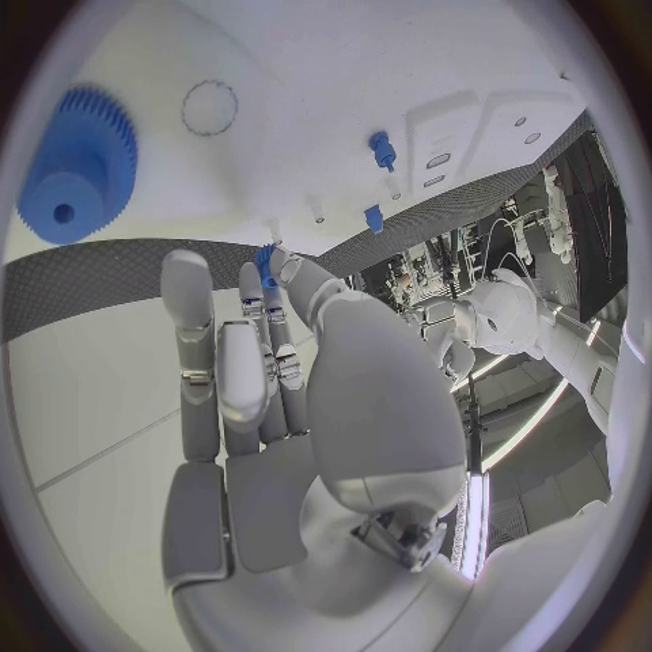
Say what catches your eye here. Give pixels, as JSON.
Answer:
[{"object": "blue gear", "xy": [79, 166]}]

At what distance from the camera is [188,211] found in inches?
3.70

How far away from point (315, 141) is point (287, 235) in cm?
11.6

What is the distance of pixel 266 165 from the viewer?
9.2 cm

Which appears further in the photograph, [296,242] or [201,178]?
[296,242]

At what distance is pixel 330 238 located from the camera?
10.14 inches

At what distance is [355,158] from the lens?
11.1cm

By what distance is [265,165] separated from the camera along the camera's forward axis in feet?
0.30

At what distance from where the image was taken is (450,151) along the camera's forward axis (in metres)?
0.11

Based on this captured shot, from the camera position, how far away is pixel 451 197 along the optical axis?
0.744ft

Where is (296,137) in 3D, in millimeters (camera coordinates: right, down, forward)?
(-13, -83, 81)

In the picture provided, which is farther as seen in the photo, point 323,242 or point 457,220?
point 457,220

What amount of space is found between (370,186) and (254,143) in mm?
119

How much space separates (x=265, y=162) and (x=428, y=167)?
142 mm

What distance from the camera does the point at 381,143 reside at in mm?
94

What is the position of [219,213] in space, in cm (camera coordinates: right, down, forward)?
(-7.4, -6.6, 11.3)

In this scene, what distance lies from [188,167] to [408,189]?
207mm

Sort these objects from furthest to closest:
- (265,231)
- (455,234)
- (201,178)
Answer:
(455,234) → (265,231) → (201,178)
